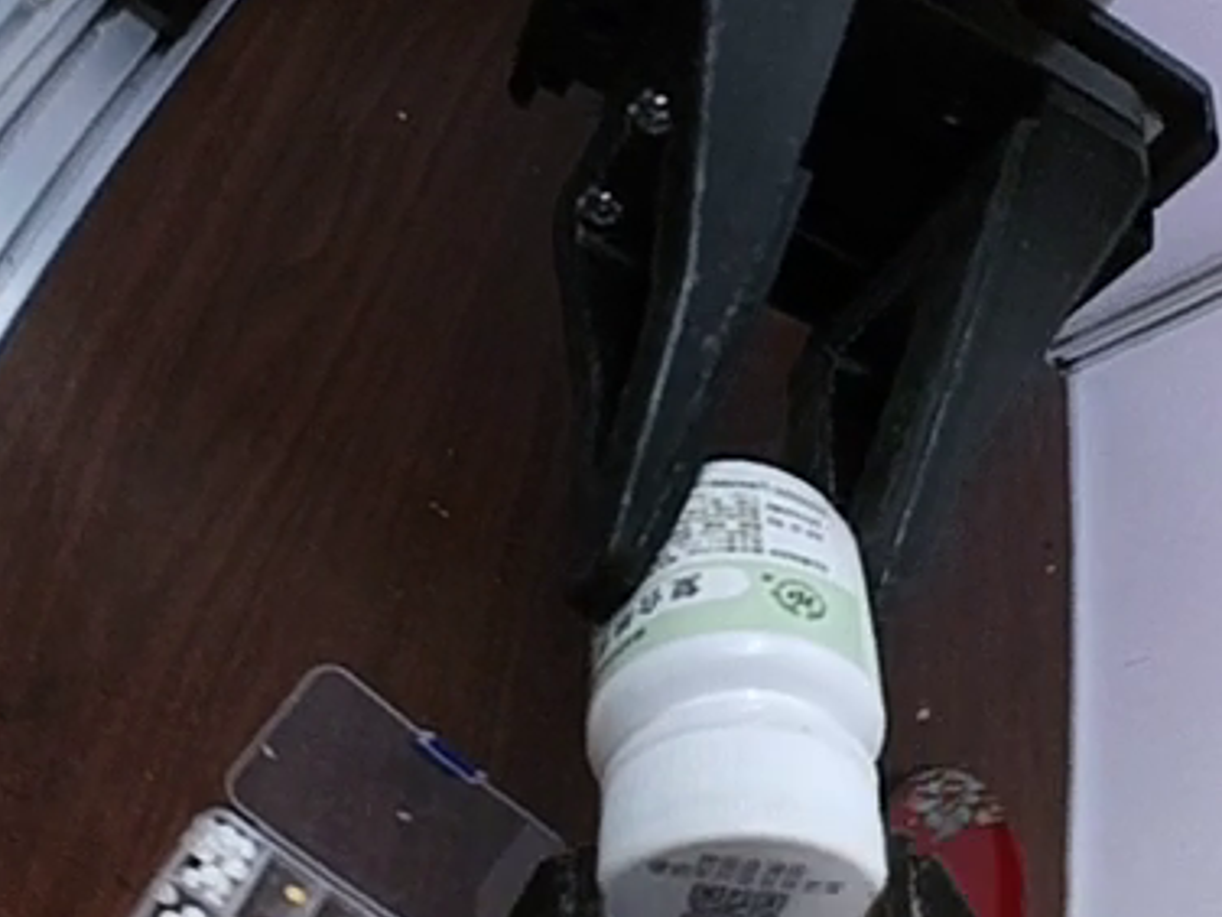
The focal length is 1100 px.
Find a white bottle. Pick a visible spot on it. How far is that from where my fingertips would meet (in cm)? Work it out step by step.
Where the fingertips would meet: at (742, 902), depth ≈ 9.2 cm
White bottle: at (732, 726), depth ≈ 8.7 cm
Forward = object depth − fingertip depth = 8.7 − 9.2 = -0.5 cm
Right of the fingertips ≈ -0.1 cm
Down from the fingertips ≈ -2.0 cm
Straight-line distance = √(forward² + right² + down²) = √((-0.5)² + (-0.1)² + (-2.0)²) = 2.1 cm
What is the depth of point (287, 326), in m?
0.440
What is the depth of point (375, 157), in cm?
50.8
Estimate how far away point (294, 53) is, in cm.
49.6
